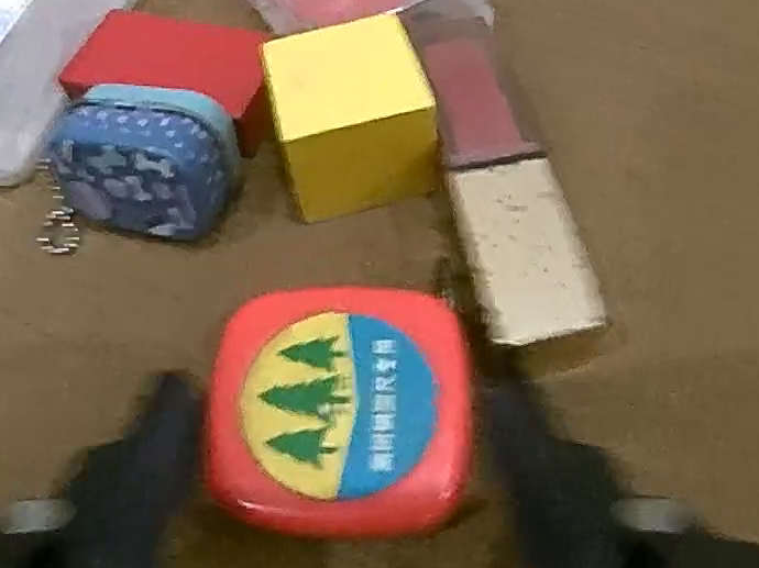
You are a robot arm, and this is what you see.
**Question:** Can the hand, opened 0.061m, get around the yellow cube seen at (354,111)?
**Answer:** yes

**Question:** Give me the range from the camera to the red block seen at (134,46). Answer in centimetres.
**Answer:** ~16.6cm

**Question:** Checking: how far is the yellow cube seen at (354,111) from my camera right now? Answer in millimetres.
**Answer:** ~126mm

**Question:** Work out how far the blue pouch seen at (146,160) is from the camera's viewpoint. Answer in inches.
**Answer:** ~5.1in

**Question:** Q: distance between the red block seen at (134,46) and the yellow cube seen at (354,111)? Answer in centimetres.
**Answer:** ~7.2cm

